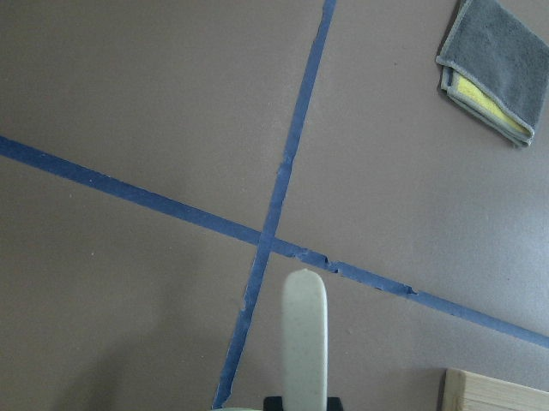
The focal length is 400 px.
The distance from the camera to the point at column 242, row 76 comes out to 27.8 cm.
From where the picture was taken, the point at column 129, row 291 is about 22.8 cm away.
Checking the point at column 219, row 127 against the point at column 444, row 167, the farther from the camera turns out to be the point at column 444, row 167.
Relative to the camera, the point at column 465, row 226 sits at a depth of 35.0 cm.
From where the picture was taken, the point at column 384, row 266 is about 30.6 cm away.
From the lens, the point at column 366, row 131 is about 31.8 cm away.
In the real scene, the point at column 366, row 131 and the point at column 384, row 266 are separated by 10.8 cm, point to point.
